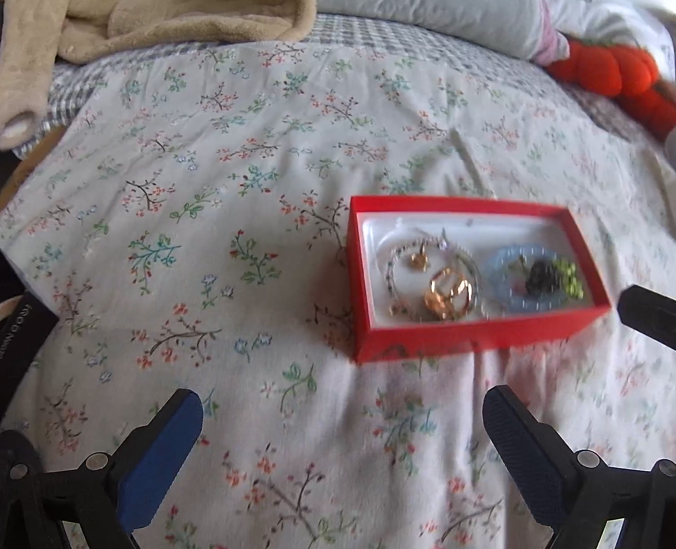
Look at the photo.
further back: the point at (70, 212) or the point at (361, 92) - the point at (361, 92)
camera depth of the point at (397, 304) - 189 mm
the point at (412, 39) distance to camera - 478 mm
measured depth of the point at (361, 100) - 383 mm
